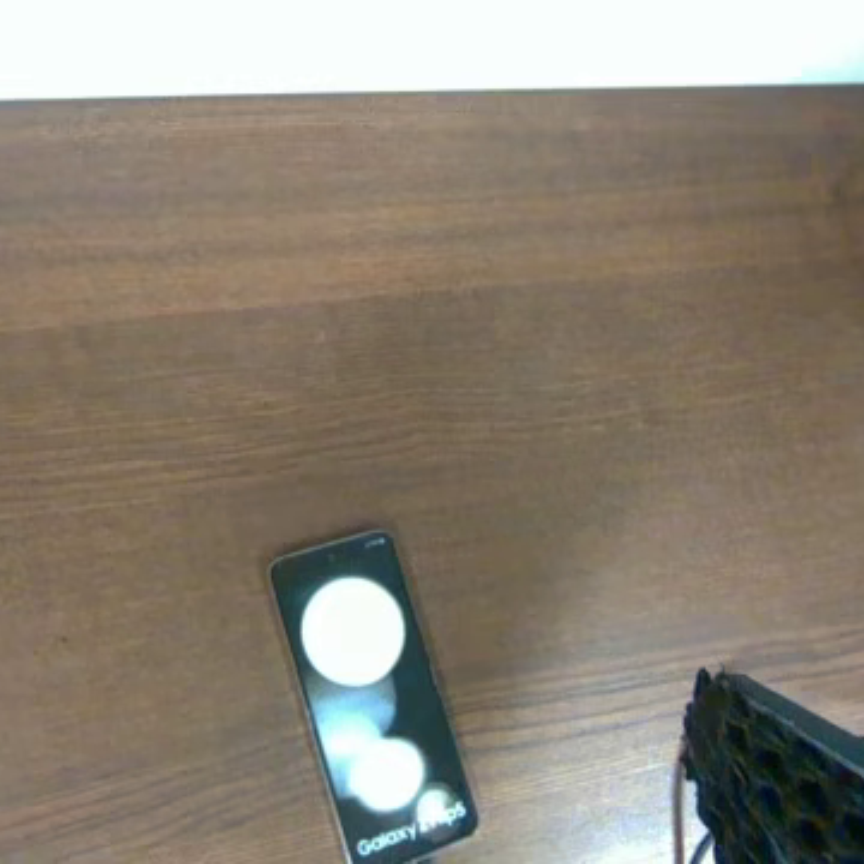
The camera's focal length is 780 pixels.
Q1. how much left or right till im lined up with the phone
I need it in cm.
A1. 2.0 to the right

Q2. Check the wrist cam and decide if the hand goes up or down to aim at the phone.
A2. down

Q3. Distance of the phone from the lens? I need it in cm. Number only.
A3. 40.9

